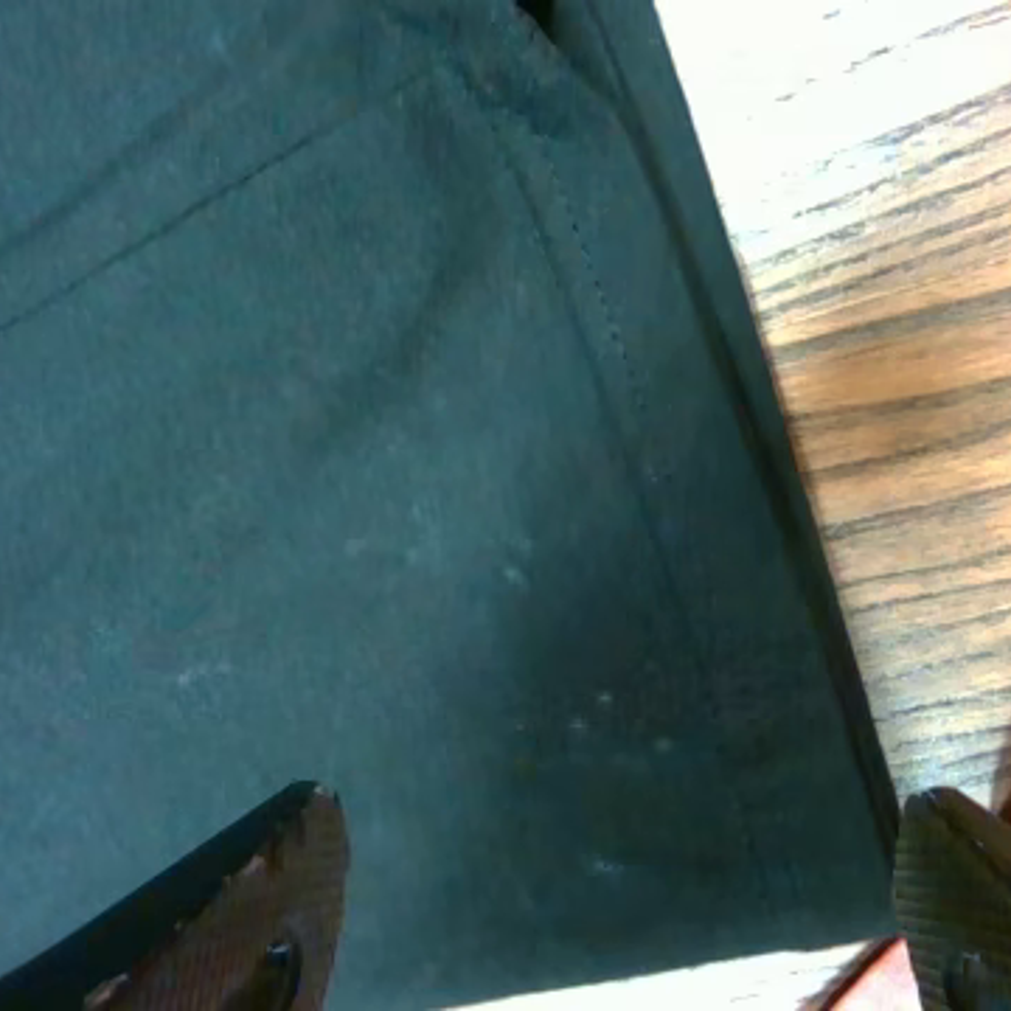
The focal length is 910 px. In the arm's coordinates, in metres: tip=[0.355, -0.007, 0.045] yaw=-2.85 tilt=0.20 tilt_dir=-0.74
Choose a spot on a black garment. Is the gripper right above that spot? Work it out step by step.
Black garment: at (262, 478)
Spot straight below the gripper: (655, 632)
Gap right in the picture ≈ -0.065 m
Gap up in the picture ≈ 0.023 m
Picture right, in the arm's axes = (cos(yaw), sin(yaw)) = (cos(-2.85), sin(-2.85)) = (-0.958, -0.287)
Picture up, in the arm's axes = (-sin(yaw), cos(yaw)) = (0.287, -0.958)
Move = gap right · picture right + gap up · picture up = -0.065 · (-0.958, -0.287) + 0.023 · (0.287, -0.958) = (0.069, -0.003) m
Goal = tip + move = (0.355, -0.007) + (0.069, -0.003) = (0.424, -0.010) m
Length of the move = √(0.069² + (-0.003)²) = 0.069 m
Lined up (within 0.02 m)? 0.069 ≥ 0.02, so no
